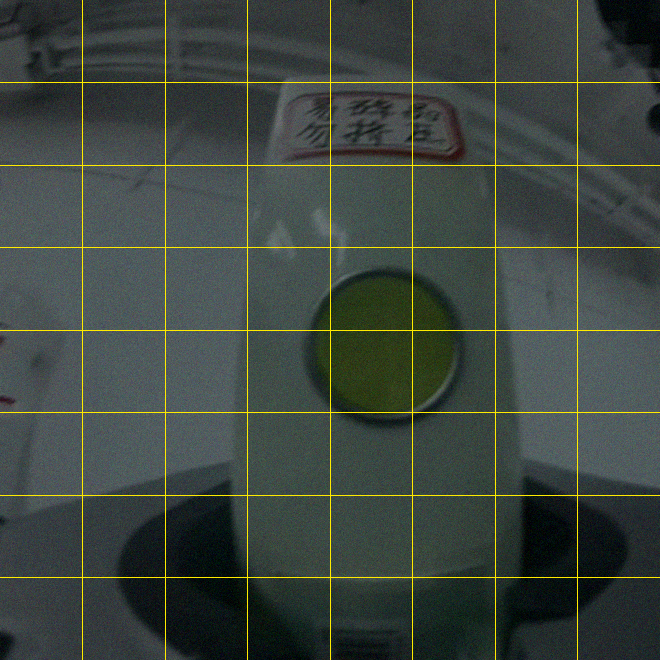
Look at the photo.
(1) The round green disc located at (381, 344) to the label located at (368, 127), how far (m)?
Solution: 0.082
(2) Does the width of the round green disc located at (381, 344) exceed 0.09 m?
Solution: no
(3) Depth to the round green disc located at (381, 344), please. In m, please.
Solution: 0.076
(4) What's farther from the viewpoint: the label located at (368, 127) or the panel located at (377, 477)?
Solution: label
